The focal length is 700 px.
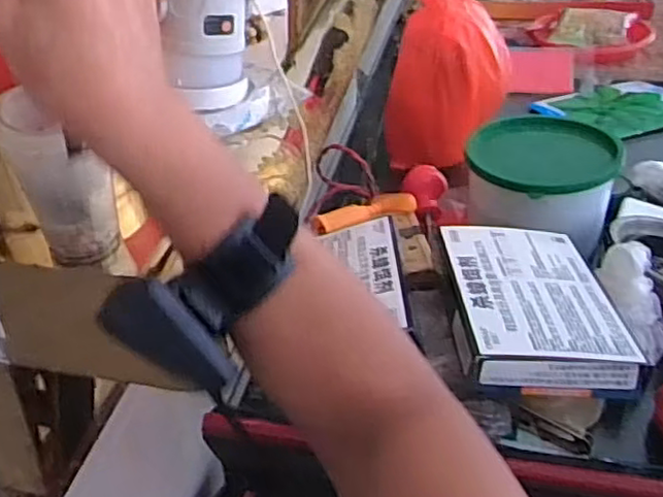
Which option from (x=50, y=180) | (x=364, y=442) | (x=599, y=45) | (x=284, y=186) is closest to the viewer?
(x=364, y=442)

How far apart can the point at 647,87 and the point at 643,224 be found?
14.85 inches

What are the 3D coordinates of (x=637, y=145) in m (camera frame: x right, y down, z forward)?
(0.372, -0.125, 0.857)

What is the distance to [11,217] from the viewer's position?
0.50 m

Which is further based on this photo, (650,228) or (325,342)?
(650,228)

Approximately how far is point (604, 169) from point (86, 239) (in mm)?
445

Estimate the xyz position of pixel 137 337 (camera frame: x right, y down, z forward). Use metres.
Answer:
(-0.094, 0.043, 0.340)

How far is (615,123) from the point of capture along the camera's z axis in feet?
2.85

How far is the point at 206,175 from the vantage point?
328 mm

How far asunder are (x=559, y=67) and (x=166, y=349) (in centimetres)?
77.7

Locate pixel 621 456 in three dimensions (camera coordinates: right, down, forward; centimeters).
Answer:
(21.4, 15.3, 53.5)

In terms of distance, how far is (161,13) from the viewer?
54.5cm

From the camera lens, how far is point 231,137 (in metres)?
0.59

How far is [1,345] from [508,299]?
367 mm

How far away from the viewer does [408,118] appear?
79.5 centimetres

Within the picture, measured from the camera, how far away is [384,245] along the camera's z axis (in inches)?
23.20

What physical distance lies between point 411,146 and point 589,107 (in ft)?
0.92

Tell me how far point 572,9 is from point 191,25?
0.74 meters

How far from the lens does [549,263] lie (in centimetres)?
54.8

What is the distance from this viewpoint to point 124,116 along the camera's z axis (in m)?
0.31

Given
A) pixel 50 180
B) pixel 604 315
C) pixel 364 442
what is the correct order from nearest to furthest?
1. pixel 364 442
2. pixel 50 180
3. pixel 604 315

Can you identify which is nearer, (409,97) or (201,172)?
(201,172)

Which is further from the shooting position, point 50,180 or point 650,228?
point 650,228
